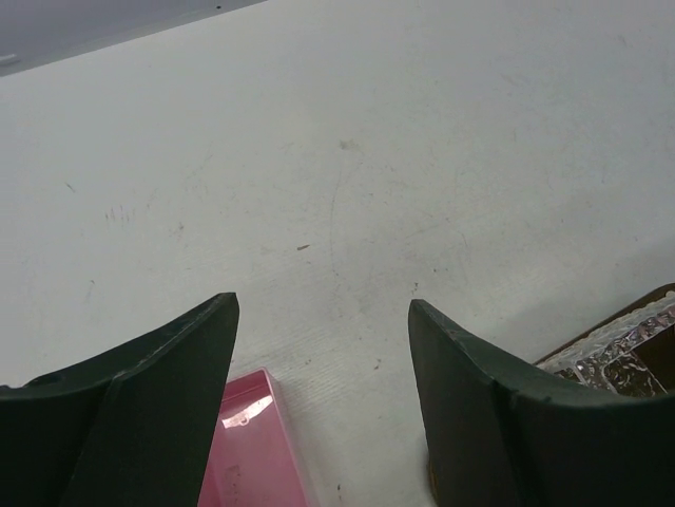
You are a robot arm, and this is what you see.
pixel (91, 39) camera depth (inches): 20.6
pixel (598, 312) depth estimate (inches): 14.9
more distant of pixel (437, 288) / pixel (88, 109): pixel (88, 109)
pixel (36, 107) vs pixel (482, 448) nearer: pixel (482, 448)
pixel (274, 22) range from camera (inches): 20.8
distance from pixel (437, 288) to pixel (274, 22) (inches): 15.7
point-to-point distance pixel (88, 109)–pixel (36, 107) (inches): 2.4
